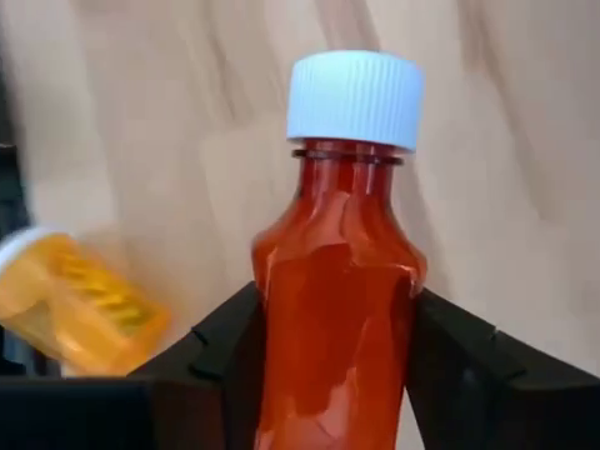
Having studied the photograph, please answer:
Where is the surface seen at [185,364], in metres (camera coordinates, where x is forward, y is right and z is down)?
(0.061, -0.017, 0.021)

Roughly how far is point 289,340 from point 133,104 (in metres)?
0.16

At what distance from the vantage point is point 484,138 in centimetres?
17.4

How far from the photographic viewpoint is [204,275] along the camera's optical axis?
0.19m

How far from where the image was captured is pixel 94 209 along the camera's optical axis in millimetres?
196

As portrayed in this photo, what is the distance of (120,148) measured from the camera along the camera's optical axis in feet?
0.64

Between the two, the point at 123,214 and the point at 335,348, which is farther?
the point at 123,214

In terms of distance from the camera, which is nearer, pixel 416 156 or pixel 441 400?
pixel 441 400

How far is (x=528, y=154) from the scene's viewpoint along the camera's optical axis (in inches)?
6.76

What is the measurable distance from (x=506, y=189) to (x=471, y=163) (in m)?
0.02

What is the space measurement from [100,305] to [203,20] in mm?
140

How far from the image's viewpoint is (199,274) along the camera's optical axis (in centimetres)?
18.8

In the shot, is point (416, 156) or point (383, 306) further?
point (416, 156)

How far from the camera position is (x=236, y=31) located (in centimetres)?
19.2

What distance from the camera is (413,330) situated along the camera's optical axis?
0.287 ft

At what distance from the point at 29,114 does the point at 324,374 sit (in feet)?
0.69

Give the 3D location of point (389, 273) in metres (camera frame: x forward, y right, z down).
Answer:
(0.079, 0.017, 0.009)
